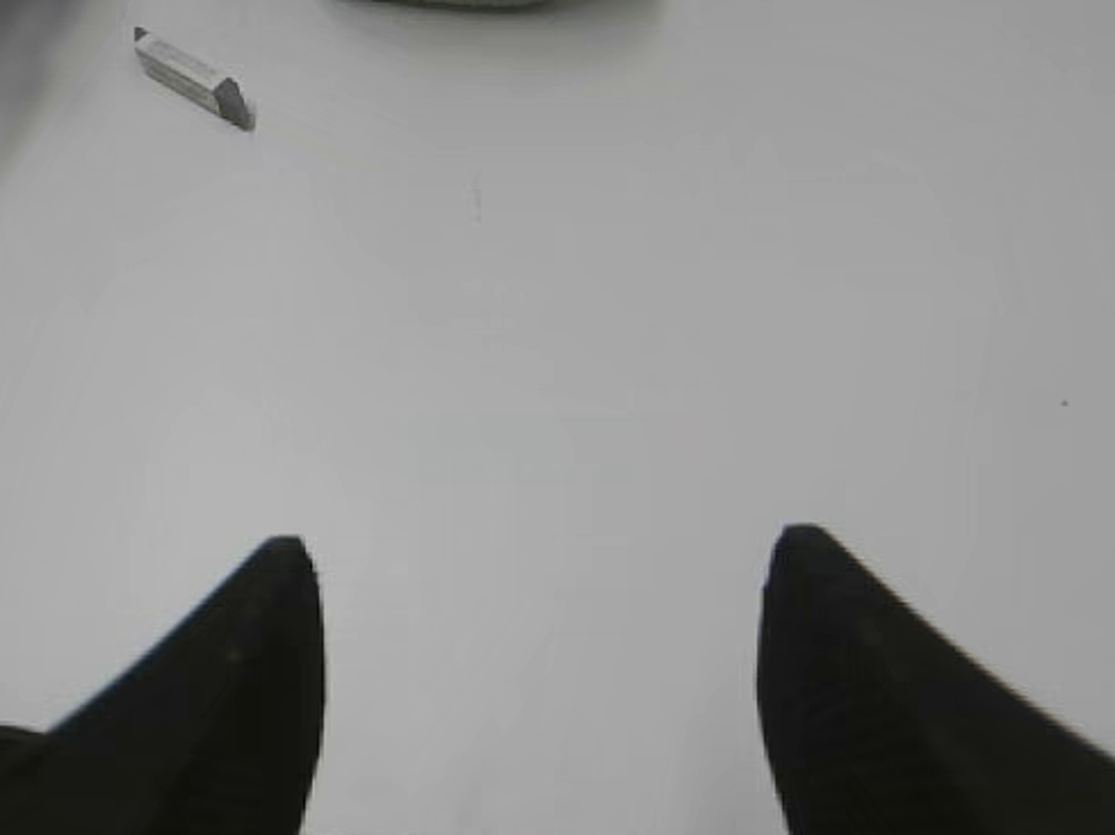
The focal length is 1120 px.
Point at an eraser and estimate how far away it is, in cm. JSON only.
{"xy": [167, 62], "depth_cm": 44.5}
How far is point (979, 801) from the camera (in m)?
0.072
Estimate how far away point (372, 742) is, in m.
0.321
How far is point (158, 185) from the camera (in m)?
0.429
